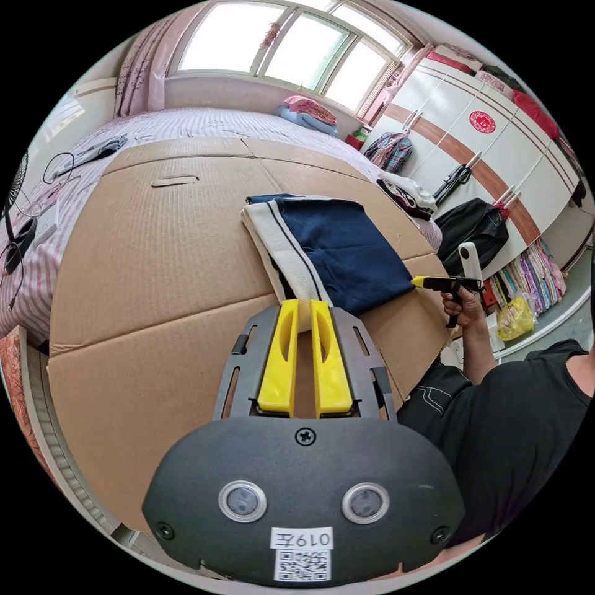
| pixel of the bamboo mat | no bamboo mat in this image |
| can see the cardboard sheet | yes |
